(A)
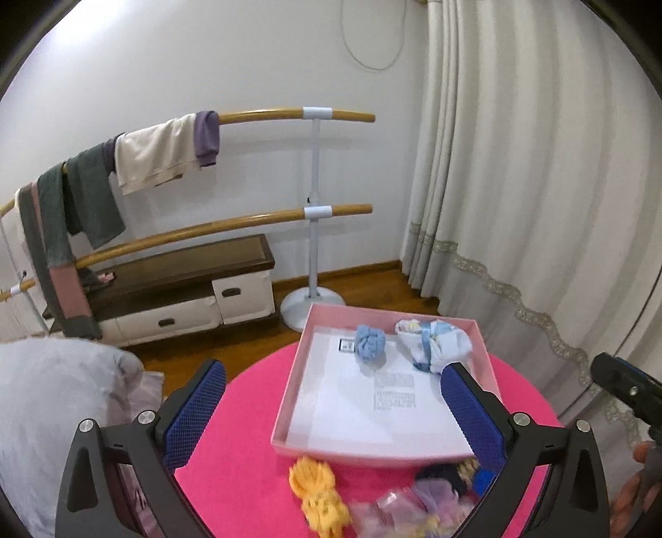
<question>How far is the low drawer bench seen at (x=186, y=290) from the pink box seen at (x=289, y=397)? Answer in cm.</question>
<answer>109.6</answer>
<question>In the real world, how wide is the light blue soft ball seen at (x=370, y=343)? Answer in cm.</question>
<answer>4.3</answer>
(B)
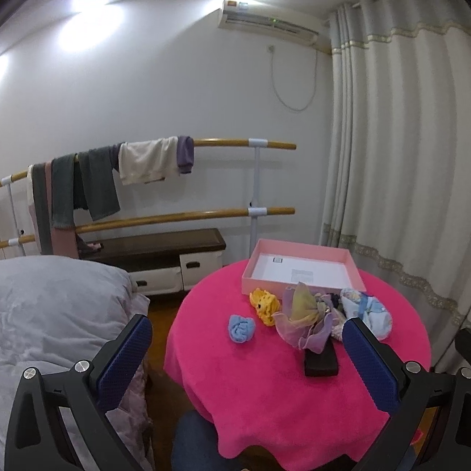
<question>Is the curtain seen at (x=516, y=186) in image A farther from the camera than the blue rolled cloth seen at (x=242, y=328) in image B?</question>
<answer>yes</answer>
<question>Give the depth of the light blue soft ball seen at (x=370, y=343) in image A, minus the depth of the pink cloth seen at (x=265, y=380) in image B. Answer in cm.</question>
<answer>4.8</answer>
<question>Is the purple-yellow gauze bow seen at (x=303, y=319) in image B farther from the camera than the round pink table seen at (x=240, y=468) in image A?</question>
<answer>yes</answer>
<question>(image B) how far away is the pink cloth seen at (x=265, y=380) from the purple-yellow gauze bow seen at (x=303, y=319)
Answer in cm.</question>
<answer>11.7</answer>
